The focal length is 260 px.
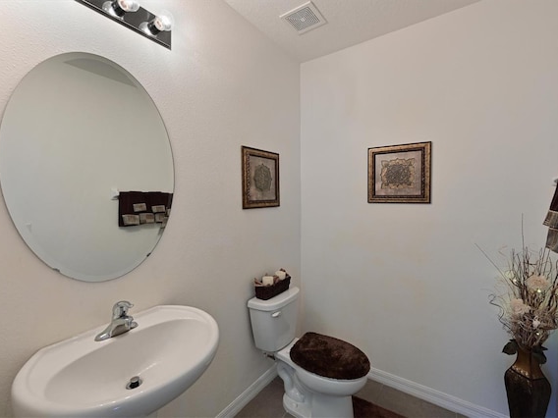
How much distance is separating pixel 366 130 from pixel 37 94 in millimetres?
1794

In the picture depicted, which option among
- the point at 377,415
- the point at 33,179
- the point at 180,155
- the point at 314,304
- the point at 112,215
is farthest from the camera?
the point at 314,304

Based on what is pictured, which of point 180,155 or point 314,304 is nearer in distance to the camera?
point 180,155

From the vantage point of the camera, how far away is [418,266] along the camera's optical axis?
1744 millimetres

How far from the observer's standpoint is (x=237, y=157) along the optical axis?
1.68 meters

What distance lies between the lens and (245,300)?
5.75 feet

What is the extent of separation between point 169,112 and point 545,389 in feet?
7.46

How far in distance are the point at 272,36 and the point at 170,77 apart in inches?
37.3

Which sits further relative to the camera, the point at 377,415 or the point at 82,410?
the point at 377,415

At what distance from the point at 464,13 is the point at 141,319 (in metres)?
2.43

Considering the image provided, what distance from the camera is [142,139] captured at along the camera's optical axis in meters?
1.23

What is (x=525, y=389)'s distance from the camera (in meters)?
1.23

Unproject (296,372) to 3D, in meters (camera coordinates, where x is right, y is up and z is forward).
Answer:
(0.11, -0.99, 1.58)

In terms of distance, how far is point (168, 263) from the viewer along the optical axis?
4.33 ft

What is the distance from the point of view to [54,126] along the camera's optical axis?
0.99 metres

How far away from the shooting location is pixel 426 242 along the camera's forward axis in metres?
1.72

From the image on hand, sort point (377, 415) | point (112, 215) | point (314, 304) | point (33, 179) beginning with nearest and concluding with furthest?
point (33, 179)
point (112, 215)
point (377, 415)
point (314, 304)

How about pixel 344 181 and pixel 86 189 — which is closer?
pixel 86 189

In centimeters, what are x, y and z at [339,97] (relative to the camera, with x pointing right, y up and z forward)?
(48, 87, 203)

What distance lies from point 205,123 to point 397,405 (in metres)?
2.16

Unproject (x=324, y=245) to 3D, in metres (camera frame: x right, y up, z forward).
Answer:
(0.38, -0.31, 2.16)

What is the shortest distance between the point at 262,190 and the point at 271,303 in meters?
0.77

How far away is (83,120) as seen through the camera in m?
1.06
